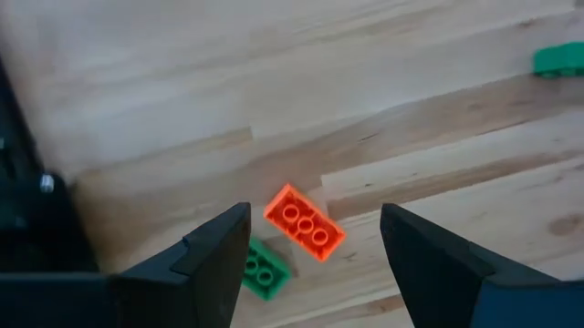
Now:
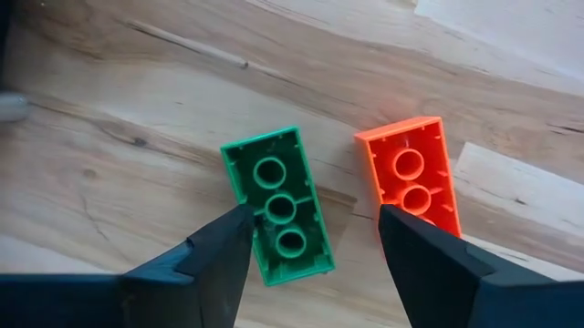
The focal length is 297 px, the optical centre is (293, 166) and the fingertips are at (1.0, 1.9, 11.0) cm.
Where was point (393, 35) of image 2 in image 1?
[252, 153]
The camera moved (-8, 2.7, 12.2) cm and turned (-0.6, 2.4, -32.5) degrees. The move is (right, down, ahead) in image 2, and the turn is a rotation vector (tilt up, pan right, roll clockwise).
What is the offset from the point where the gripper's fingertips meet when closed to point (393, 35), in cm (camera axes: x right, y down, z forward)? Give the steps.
Match in image 1: (252, 153)
Lens distortion: small
Corrected for the turn = (252, 153) rotated by (0.6, -2.4, 32.5) degrees = (254, 126)
Disparity in x = 254 − 393 = -139 px
Pixels from centre = 254 − 293 = -39 px
Depth = (focal length × move right − pixels from centre × move ahead) ÷ disparity = (297 × (-8) − (-39) × 12.2) ÷ (-139) = (-2376 − (-475.8)) ÷ (-139) = -1900.2 ÷ (-139) = 13.7 cm
Right of the camera ≈ 4.7 cm
Down from the camera ≈ -6.2 cm
From the fingertips = (right, down, depth) − fingertips = (4.7, -6.2, 13.7) − (1.0, 1.9, 11.0) = (3.7, -8.1, 2.7) cm
Is that point where the fingertips would close? no
